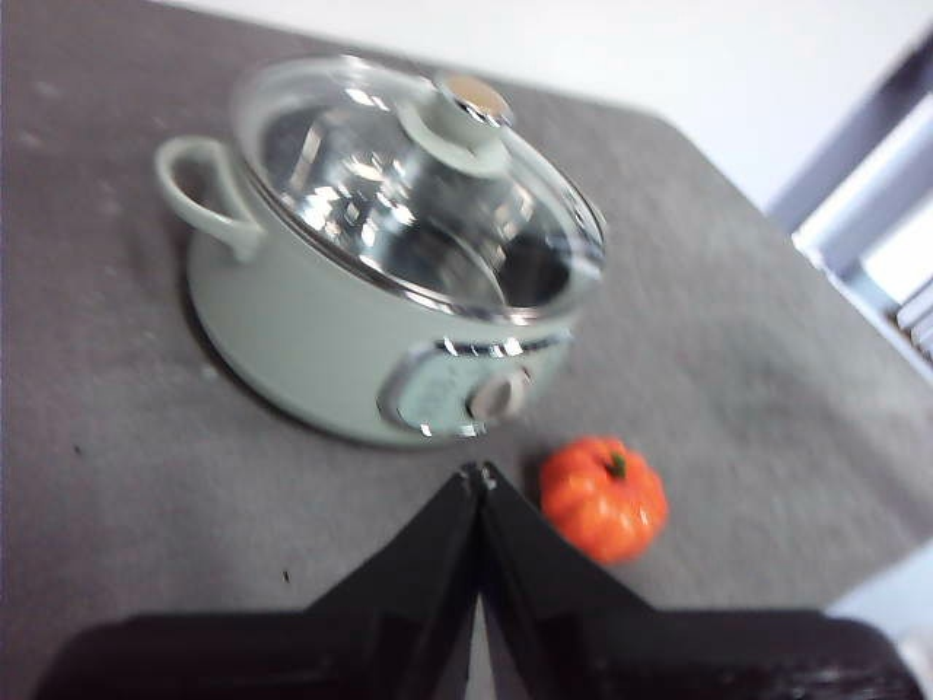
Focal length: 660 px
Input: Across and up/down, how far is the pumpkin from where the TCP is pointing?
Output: I'd say 7.8 centimetres to the right and 15.7 centimetres down.
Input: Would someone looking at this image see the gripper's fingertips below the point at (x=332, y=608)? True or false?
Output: False.
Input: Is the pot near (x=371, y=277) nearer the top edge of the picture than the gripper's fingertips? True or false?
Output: True.
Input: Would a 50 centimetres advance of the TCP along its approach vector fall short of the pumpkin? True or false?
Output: False.
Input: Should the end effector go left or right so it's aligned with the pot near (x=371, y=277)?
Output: Left!
